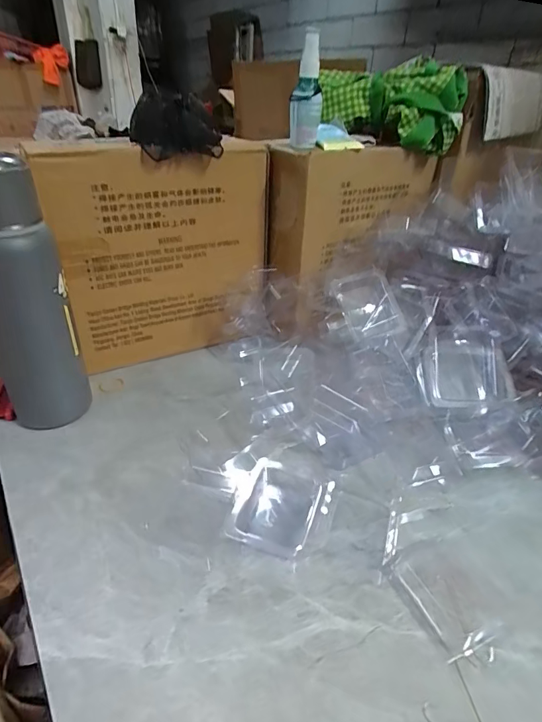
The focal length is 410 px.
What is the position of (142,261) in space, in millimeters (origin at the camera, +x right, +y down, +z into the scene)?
(-162, -125, 520)

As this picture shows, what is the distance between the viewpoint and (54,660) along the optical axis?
0.281 m

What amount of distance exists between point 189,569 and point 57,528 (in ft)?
0.417

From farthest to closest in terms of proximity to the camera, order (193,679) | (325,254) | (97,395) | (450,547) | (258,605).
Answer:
(325,254), (97,395), (450,547), (258,605), (193,679)

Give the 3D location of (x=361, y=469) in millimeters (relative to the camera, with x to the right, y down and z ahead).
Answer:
(97, 116, 442)

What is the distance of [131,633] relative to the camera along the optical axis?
0.977 ft

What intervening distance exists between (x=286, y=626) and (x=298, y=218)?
0.463m

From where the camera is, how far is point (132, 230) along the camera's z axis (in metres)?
0.497

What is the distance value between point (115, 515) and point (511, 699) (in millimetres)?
331

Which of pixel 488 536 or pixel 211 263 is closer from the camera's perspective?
pixel 488 536

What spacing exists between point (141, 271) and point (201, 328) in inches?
4.80

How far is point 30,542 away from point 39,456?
0.111 m

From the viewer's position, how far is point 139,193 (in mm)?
478

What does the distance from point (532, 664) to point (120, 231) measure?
0.553 metres

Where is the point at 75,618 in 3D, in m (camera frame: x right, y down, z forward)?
(-0.144, 0.189, 0.304)

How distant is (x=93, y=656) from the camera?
0.284m

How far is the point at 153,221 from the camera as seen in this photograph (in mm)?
503

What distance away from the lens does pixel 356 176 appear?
560mm

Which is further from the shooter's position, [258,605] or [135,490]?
[135,490]

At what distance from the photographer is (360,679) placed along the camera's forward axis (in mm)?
280

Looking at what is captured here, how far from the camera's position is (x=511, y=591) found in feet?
1.104

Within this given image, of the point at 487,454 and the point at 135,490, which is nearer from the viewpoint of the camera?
the point at 135,490

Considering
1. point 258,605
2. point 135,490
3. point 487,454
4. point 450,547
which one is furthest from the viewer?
point 487,454
